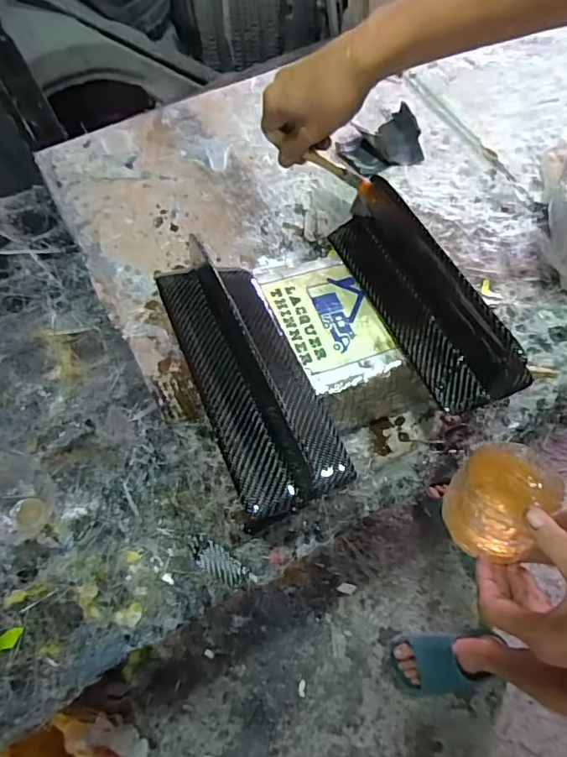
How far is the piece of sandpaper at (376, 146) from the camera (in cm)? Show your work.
Endpoints: (337, 157), (416, 119)
Physical size ≈ 12.4 cm
Apparent size = sqrt((416 - 337)^2 + (157 - 119)^2) = 88 px
Focal length ≈ 490 px
Distance from the camera = focal length * physical size / apparent size = 490 * 12.4 / 88 = 69.0 cm
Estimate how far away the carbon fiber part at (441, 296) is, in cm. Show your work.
Endpoints: (357, 196), (494, 402)
Physical size ≈ 22.9 cm
Apparent size = sqrt((494 - 357)^2 + (402 - 196)^2) = 247 px
Distance from the camera = focal length * physical size / apparent size = 490 * 22.9 / 247 = 45.4 cm
